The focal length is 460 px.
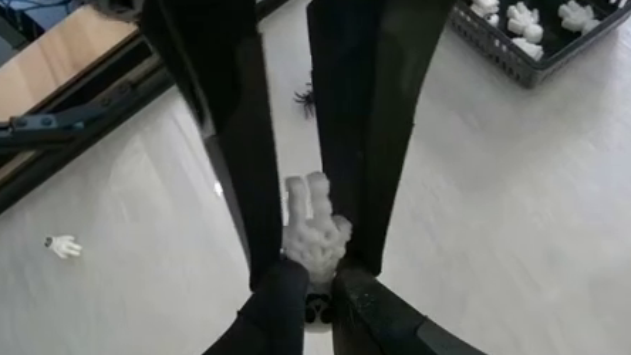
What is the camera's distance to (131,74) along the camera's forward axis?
440 millimetres

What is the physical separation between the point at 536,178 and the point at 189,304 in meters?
0.266

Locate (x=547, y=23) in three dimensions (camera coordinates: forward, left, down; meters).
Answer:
(0.363, -0.173, -0.115)

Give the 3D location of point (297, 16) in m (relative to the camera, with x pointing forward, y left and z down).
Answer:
(0.435, 0.017, -0.148)

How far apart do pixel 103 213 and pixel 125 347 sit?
12.3cm

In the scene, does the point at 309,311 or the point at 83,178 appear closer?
the point at 309,311

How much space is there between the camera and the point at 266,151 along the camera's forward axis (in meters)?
0.093

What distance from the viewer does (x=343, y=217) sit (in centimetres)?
10.3

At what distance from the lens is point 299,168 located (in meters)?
0.370

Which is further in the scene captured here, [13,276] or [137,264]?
[13,276]

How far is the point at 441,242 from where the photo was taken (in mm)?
321

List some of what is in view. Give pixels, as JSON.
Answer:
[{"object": "black spider", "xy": [304, 95]}]

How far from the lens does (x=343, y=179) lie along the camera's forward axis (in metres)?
0.106

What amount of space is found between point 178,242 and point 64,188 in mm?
143

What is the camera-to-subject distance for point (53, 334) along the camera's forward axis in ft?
1.194

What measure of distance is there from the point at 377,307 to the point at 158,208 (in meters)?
0.342

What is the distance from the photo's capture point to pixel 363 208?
102 mm

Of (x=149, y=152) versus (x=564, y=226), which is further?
(x=149, y=152)
